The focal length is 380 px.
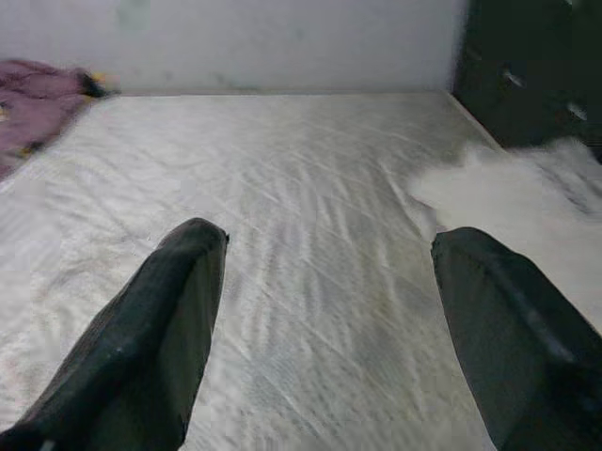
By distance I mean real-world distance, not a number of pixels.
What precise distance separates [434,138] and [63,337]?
956 mm

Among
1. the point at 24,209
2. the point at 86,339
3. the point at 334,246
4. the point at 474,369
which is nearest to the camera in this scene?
the point at 86,339

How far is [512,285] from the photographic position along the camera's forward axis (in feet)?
0.232

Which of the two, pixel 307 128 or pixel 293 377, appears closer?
pixel 293 377

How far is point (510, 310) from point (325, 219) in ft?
2.316

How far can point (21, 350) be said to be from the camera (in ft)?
1.777

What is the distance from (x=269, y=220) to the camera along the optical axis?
77.8cm

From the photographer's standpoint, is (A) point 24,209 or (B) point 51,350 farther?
(A) point 24,209

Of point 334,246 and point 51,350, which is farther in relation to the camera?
point 334,246

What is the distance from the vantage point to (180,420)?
73 mm

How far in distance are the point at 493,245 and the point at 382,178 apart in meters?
0.832

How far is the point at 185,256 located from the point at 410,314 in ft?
1.814

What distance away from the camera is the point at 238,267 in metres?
0.666

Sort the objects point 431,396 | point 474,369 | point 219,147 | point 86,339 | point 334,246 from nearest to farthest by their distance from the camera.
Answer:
point 86,339 < point 474,369 < point 431,396 < point 334,246 < point 219,147

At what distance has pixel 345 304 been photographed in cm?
59.5

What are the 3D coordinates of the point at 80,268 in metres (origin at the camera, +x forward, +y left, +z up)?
(0.677, 0.389, -0.085)

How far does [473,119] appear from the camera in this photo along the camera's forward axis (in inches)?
44.65

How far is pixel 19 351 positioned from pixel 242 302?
1.034 feet

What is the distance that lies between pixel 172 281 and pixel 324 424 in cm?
44.5

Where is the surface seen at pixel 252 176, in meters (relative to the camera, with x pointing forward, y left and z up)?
(0.920, 0.115, 0.106)

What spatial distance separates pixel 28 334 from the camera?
1.851 ft

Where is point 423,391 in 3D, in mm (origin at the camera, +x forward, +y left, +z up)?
(479, -154, -214)

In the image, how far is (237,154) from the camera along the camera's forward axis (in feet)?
3.327
